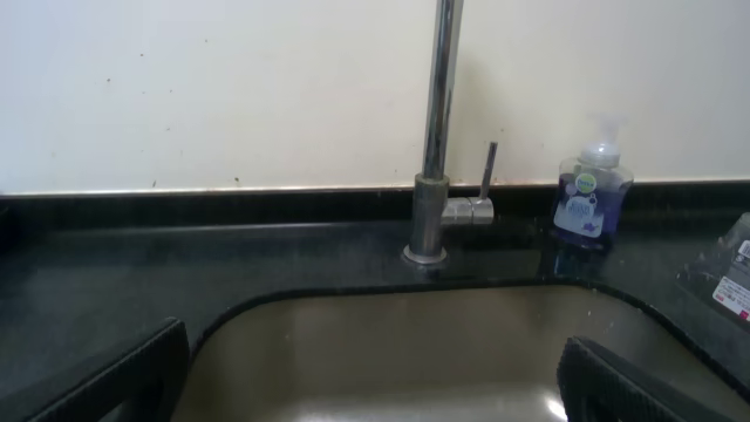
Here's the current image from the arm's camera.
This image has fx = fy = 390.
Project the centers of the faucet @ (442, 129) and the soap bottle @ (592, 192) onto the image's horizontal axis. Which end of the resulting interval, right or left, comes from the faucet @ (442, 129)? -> Left
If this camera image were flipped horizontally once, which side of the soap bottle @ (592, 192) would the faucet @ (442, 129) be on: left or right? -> Right
